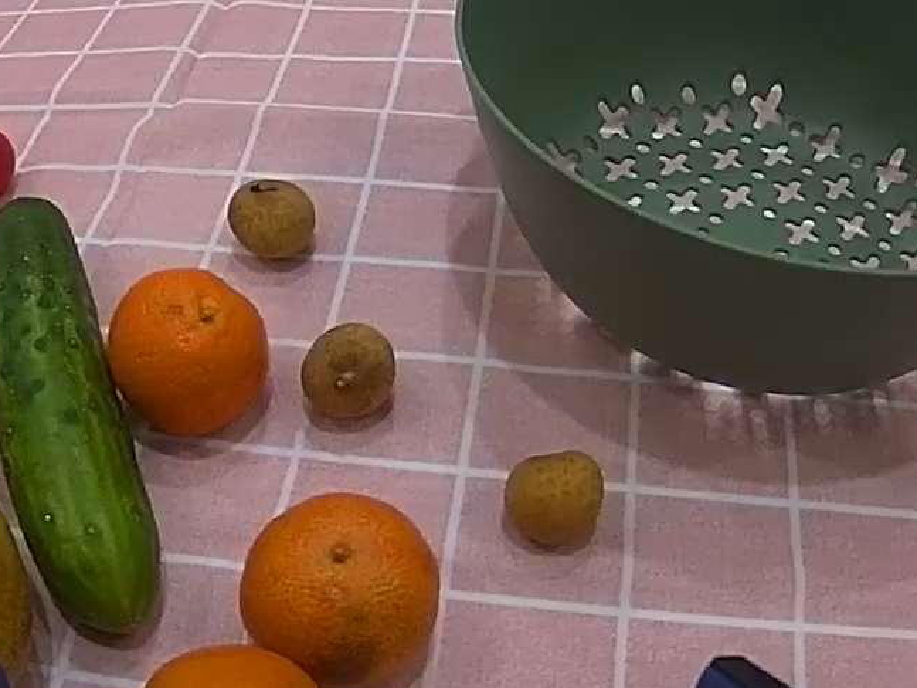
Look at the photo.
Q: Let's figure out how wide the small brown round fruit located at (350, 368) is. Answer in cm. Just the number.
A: 2.7
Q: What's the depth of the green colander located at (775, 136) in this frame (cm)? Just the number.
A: 37.2
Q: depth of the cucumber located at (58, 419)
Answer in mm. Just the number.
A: 275
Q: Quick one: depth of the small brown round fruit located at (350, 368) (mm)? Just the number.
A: 295
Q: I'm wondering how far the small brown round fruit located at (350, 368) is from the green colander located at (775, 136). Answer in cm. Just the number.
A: 20.0
